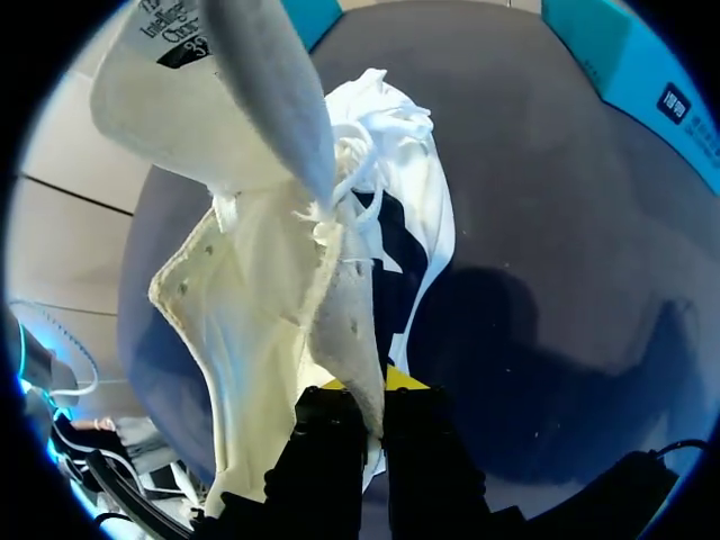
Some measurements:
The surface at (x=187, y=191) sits 266 millimetres from the camera.
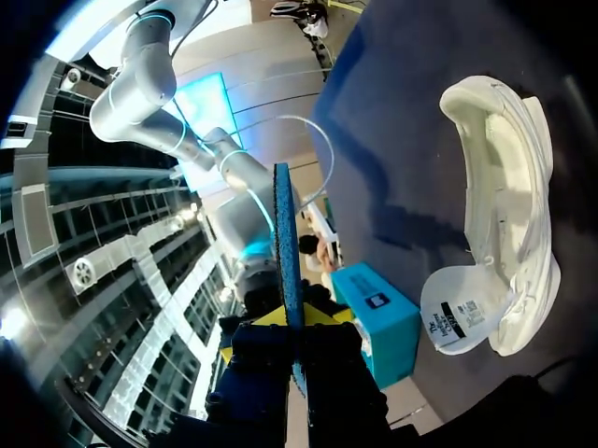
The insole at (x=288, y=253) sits 91 millimetres from the camera.
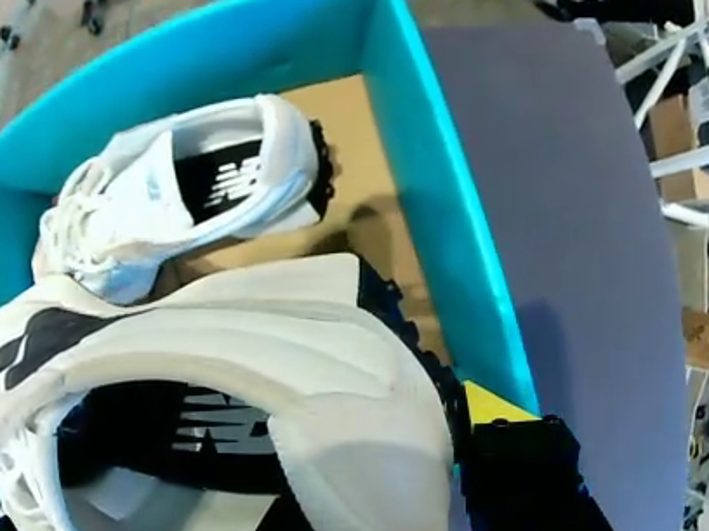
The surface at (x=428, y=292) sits 310 millimetres from the camera.
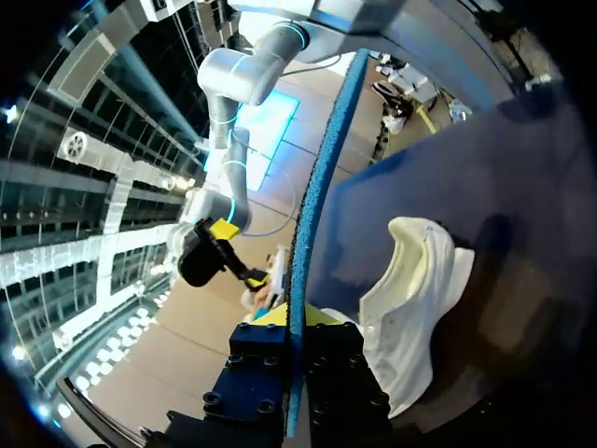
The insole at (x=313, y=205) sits 71 millimetres from the camera.
